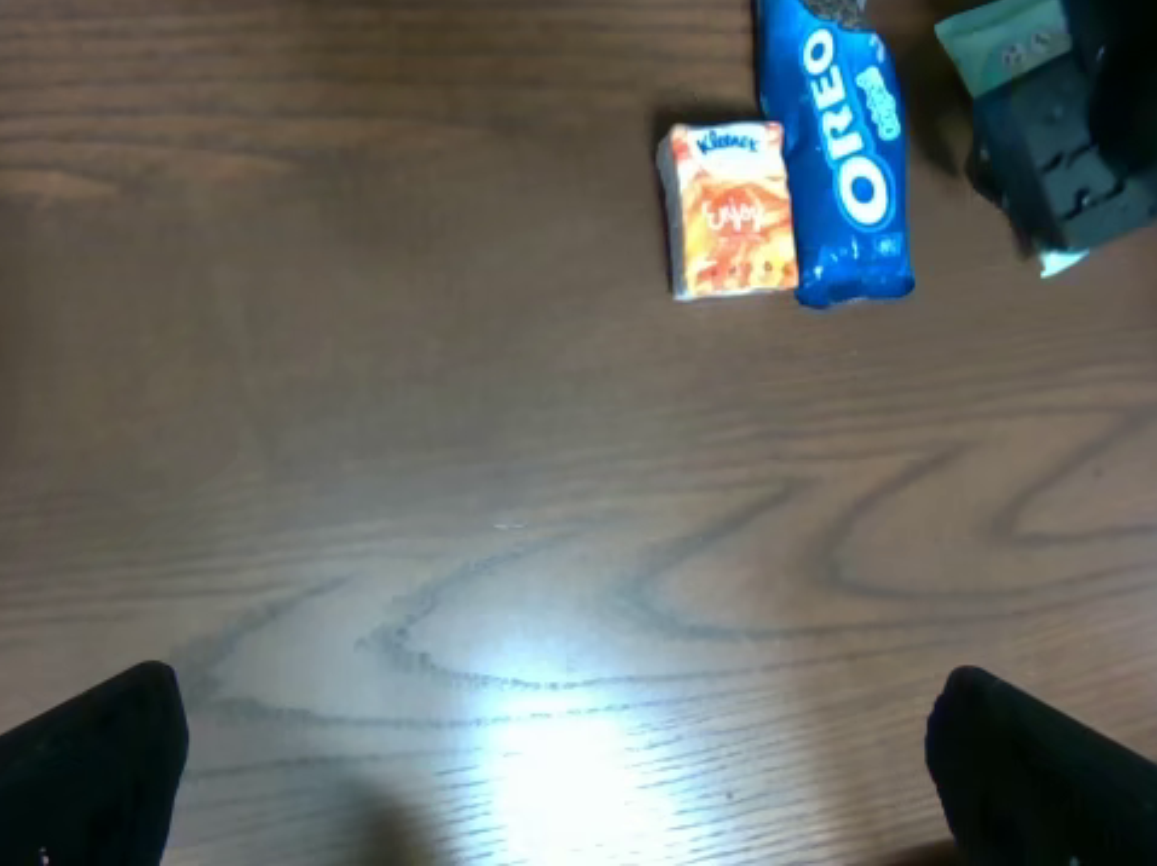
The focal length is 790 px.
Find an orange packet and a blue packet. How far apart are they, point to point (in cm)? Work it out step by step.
Orange packet: at (717, 160), depth ≈ 33.8 cm
Blue packet: at (829, 78), depth ≈ 33.7 cm
Offset across the image ≈ 6.0 cm
Depth offset = 33.8 − 33.7 = 0.1 cm
Distance = √(offset across the image² + depth offset²) = √(6.0² + 0.1²) = 6.0 cm
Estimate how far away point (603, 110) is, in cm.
36.1
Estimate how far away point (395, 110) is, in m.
0.347
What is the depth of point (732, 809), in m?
0.384
